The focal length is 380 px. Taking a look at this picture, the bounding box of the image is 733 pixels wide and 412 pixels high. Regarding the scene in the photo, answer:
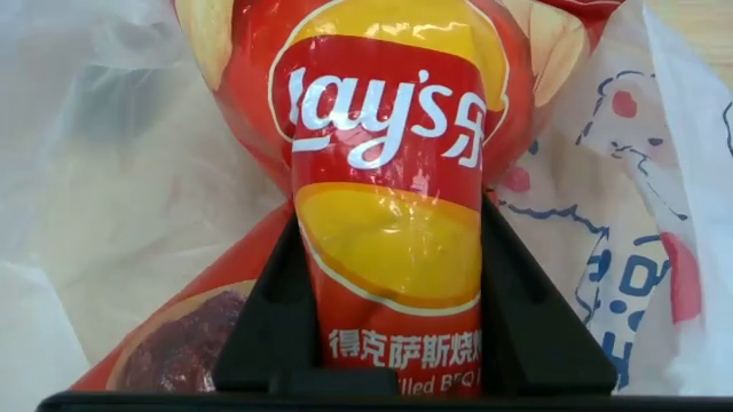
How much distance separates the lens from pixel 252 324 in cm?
7.3

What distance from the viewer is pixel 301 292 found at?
8.1 centimetres

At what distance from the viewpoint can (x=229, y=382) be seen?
0.209ft
